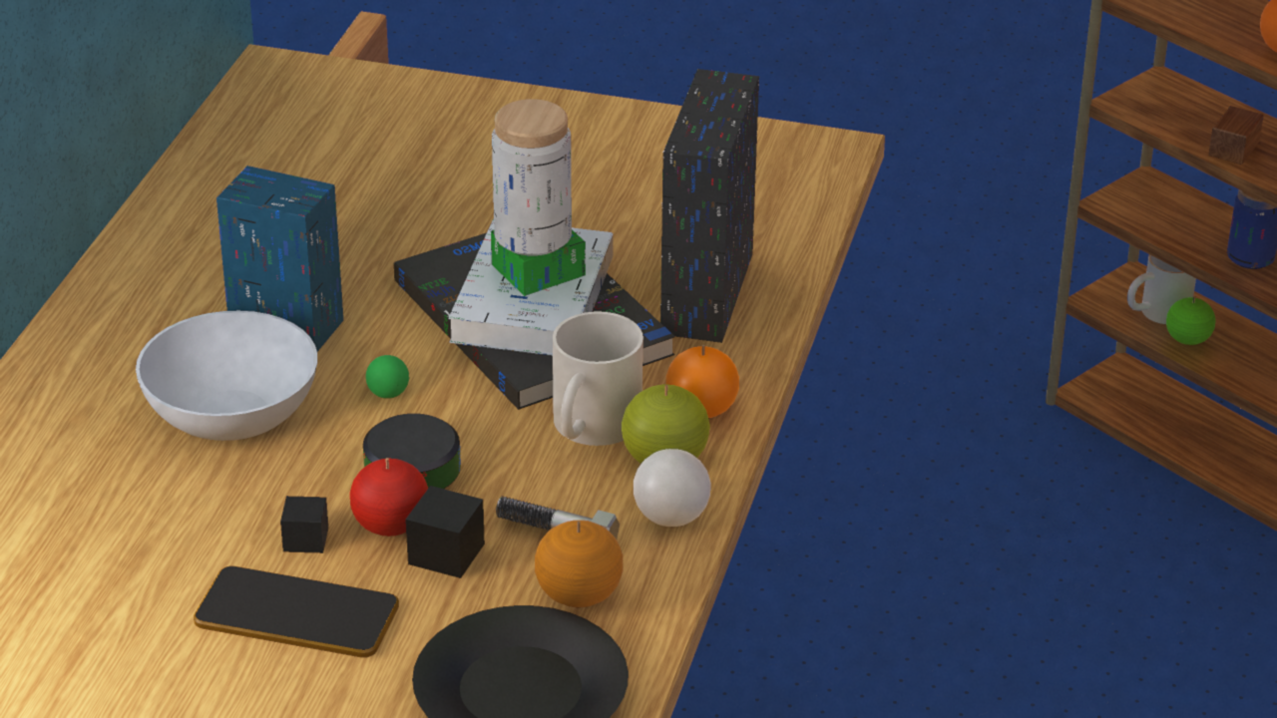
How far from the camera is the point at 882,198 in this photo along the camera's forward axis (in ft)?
14.08

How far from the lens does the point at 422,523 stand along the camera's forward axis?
7.587 feet

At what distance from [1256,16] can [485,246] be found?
1.26 m

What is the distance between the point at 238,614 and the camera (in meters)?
2.28

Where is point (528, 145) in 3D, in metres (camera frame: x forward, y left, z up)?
(2.497, 0.099, 0.193)

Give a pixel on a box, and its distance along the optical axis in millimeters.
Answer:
(708, 204), 2527 millimeters

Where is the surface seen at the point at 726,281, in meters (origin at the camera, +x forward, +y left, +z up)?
(2.587, -0.082, 0.072)

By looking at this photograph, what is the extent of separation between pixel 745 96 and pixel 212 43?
68.1cm

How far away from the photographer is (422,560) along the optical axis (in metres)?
2.34

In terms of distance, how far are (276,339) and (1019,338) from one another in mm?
1691

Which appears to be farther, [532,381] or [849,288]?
[849,288]

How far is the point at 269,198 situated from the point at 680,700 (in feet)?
3.53

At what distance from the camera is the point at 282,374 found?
99.85 inches

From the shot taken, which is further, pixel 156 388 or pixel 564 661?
pixel 156 388

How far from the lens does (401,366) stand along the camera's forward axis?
2520mm

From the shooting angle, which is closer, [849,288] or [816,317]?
[816,317]

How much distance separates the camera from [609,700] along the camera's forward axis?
218.9 cm

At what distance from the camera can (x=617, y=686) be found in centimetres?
220.2
